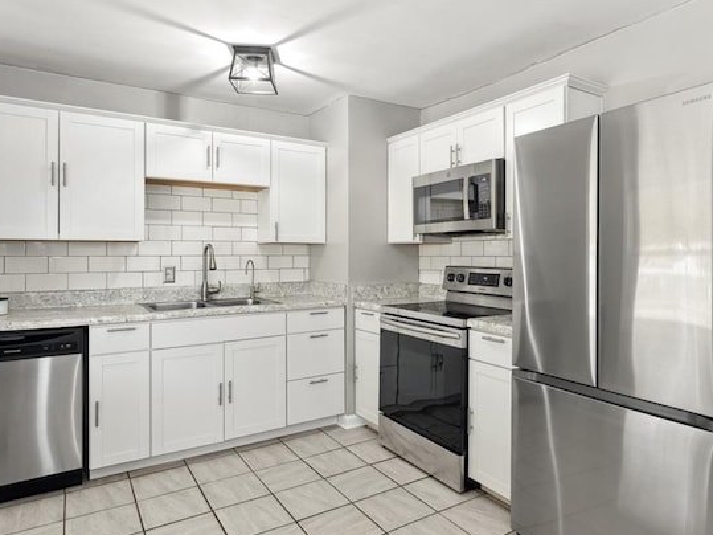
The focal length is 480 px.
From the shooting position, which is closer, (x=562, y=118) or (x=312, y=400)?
(x=562, y=118)

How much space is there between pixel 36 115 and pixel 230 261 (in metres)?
1.56

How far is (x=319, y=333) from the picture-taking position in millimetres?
3542

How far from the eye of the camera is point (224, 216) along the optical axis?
3.78 metres

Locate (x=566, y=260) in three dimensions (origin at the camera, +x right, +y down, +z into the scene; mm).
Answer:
(855, -30, 1940)

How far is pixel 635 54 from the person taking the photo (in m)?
2.46

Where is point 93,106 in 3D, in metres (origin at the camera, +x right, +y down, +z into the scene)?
(-1.80, -1.10, 3.31)

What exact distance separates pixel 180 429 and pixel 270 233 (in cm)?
148

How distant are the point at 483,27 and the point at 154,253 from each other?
2631 mm

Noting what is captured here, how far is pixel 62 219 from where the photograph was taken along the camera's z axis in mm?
2930

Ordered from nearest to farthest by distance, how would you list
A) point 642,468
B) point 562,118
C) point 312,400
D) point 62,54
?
point 642,468 < point 562,118 < point 62,54 < point 312,400

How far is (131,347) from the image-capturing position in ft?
9.40

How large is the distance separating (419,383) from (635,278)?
4.97 feet

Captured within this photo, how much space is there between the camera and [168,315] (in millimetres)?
2954

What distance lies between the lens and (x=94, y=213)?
3023 millimetres

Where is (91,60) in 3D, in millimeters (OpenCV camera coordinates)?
(-1628, -1275, 2979)

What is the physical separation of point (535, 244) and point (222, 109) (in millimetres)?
2761

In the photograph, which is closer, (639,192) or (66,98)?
(639,192)

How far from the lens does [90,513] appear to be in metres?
2.46

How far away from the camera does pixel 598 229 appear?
1.83 m

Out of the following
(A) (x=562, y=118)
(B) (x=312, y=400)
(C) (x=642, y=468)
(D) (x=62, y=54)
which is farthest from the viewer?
(B) (x=312, y=400)

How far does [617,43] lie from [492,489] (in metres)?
2.44
